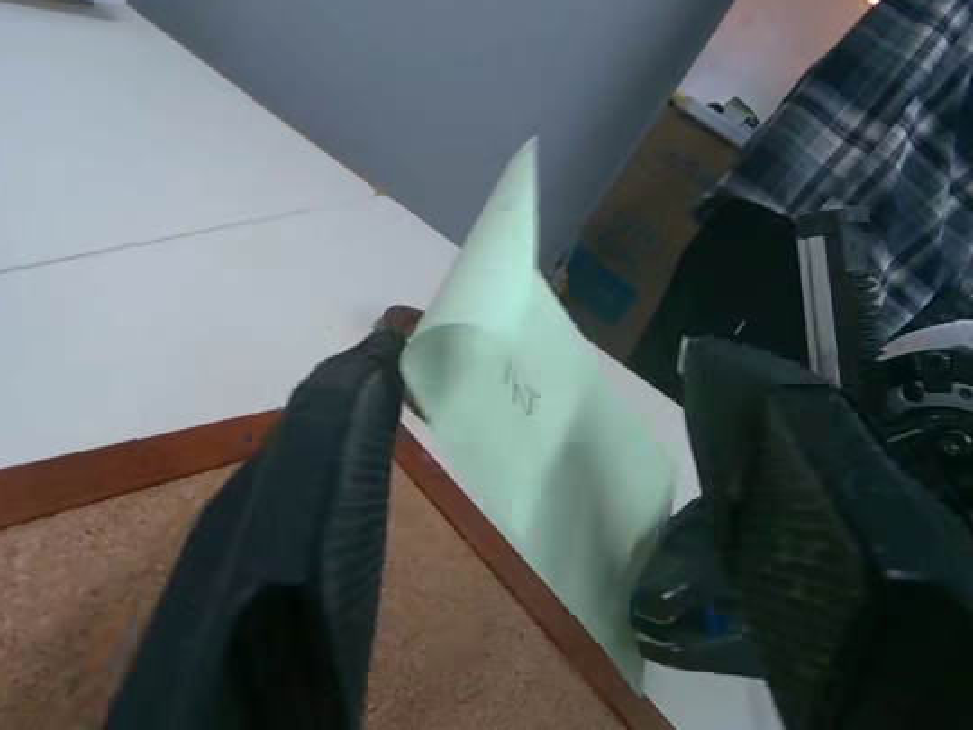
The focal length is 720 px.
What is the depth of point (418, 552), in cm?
25.9
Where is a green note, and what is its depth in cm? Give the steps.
Location: (546, 408)
Endpoints: (462, 247), (644, 669)
Span in pixels = √((644 - 462)² + (669 - 247)²) = 460 px
Physical span ≈ 7.5 cm
Distance from the camera = focal length · physical span / span in pixels = 720 · 7.5 / 460 = 11.7 cm
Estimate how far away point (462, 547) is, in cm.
27.2
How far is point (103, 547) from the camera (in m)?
0.19
